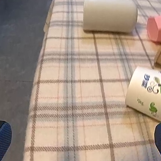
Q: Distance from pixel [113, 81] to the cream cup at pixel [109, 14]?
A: 125 mm.
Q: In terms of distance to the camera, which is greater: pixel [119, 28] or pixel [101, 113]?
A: Pixel [119, 28].
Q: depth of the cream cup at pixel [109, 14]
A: 299 mm.
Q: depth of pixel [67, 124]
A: 217 mm.
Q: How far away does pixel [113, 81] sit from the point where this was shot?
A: 263 mm.
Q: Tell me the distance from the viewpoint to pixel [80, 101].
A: 239 mm.
